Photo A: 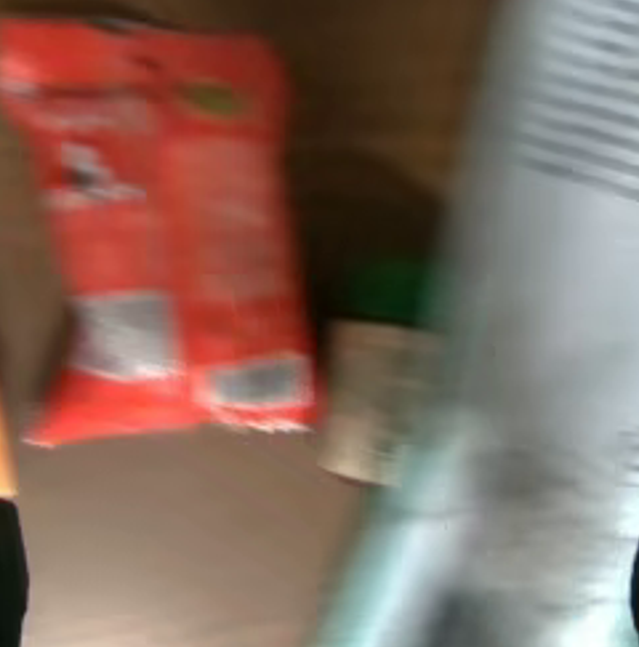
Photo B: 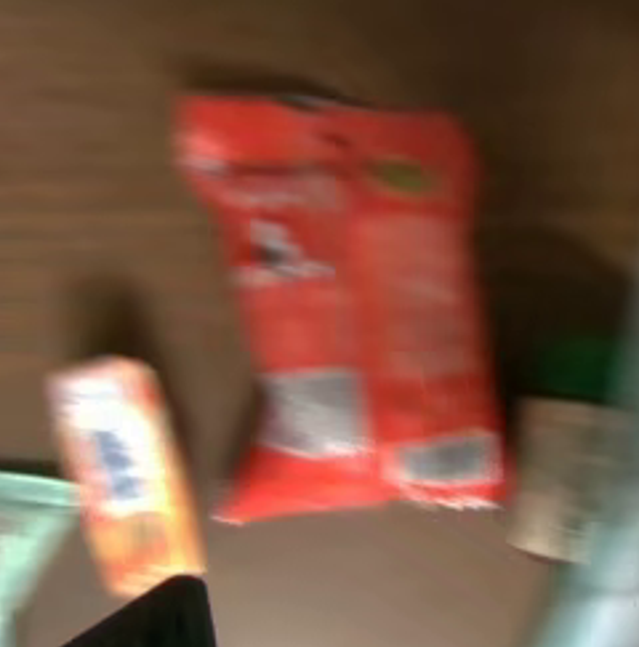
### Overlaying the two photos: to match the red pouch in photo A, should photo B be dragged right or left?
left

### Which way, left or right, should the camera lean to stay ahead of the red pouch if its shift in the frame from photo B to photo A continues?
left

